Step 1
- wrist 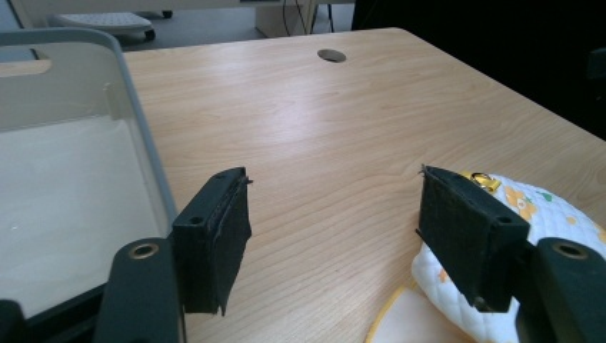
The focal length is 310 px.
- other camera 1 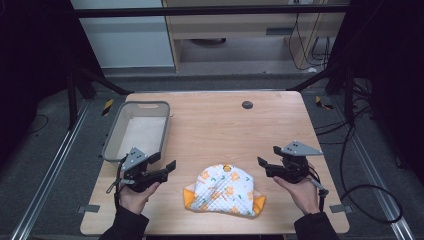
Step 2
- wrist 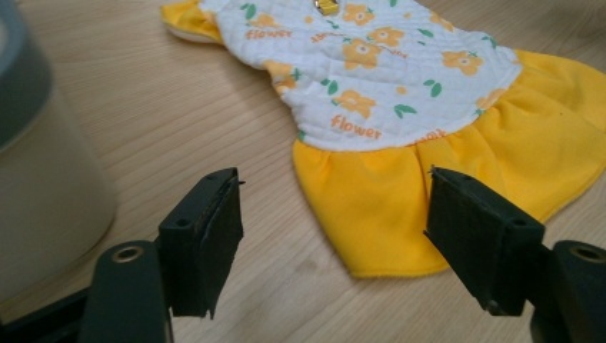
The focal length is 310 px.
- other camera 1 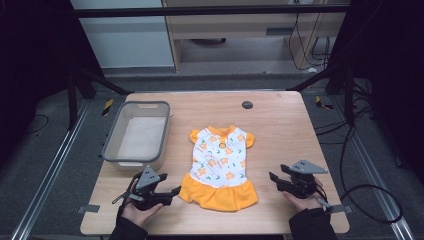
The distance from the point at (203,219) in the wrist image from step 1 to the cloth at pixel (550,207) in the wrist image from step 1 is 10.8 inches.
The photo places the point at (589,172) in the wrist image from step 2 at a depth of 7.5 inches.
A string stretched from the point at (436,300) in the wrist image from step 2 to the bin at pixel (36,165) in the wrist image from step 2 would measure 6.5 inches.
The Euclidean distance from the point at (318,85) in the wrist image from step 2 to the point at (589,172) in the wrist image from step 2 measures 7.0 inches.
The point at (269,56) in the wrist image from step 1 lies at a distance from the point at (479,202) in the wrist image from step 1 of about 18.0 inches.
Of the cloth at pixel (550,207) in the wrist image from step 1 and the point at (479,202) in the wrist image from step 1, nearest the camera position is the point at (479,202) in the wrist image from step 1.
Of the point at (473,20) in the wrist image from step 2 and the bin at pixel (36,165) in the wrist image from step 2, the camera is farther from the point at (473,20) in the wrist image from step 2.
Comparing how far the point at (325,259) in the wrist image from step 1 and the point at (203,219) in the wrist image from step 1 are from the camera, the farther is the point at (325,259) in the wrist image from step 1.
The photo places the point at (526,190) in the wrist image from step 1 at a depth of 9.9 inches.
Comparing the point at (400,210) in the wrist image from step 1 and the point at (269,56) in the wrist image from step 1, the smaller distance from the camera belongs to the point at (400,210) in the wrist image from step 1.
